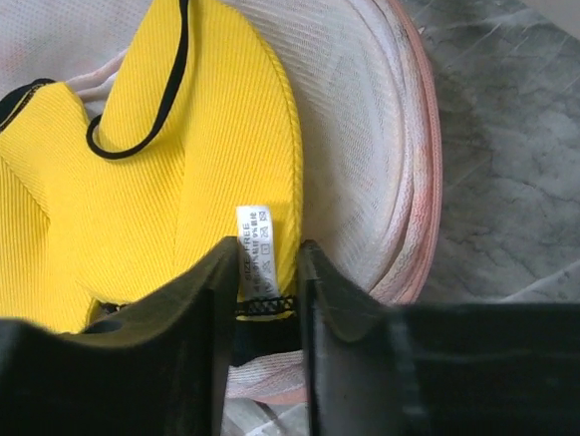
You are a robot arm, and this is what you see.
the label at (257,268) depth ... 13.4 centimetres
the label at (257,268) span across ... 1.0 centimetres
